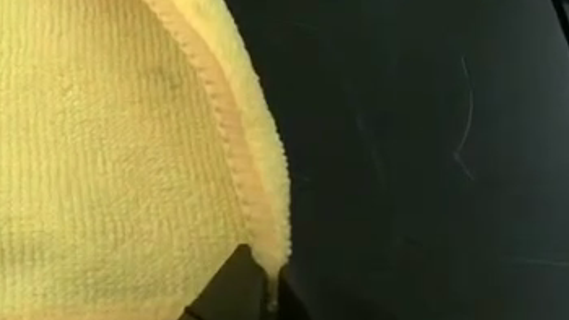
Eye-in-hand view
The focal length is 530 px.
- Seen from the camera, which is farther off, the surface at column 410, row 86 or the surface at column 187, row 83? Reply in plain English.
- The surface at column 410, row 86 is further.
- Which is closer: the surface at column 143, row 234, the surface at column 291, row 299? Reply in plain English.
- That's the surface at column 291, row 299.
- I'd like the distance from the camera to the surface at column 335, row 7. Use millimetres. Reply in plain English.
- Roughly 156 mm from the viewpoint.
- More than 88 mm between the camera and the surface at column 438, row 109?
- yes
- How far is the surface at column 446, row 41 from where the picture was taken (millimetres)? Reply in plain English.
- It's roughly 161 mm from the lens.
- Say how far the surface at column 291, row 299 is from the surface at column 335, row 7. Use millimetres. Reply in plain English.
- It's about 98 mm.
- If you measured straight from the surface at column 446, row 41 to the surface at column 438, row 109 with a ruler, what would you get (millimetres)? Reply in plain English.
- It's about 25 mm.
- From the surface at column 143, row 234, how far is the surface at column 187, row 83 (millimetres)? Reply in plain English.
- The distance is about 38 mm.
